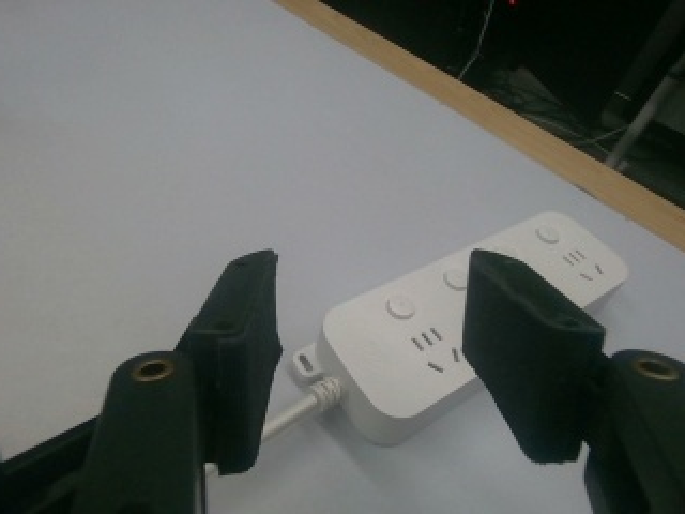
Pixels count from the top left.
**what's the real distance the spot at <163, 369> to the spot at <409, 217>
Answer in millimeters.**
roughly 289 millimeters

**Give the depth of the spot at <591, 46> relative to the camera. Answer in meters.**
Close to 1.603 meters.

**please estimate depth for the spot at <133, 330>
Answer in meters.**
0.243 meters or so.

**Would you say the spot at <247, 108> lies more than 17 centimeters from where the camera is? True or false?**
True.

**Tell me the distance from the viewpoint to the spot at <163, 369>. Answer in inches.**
Its depth is about 2.6 inches.

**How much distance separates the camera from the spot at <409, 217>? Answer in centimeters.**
34.2 centimeters, roughly.

